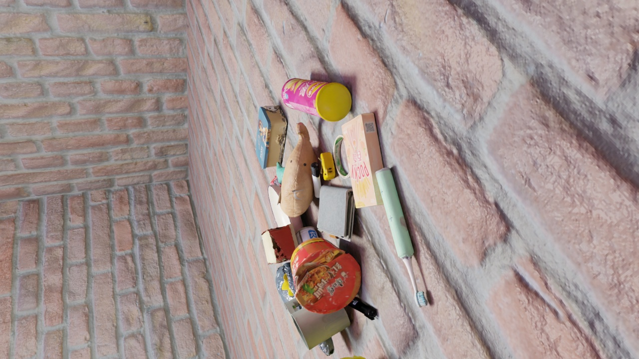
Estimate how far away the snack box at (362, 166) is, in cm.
80.3
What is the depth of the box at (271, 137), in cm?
127.0
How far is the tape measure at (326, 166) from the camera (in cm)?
94.3
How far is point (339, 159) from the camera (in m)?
0.881
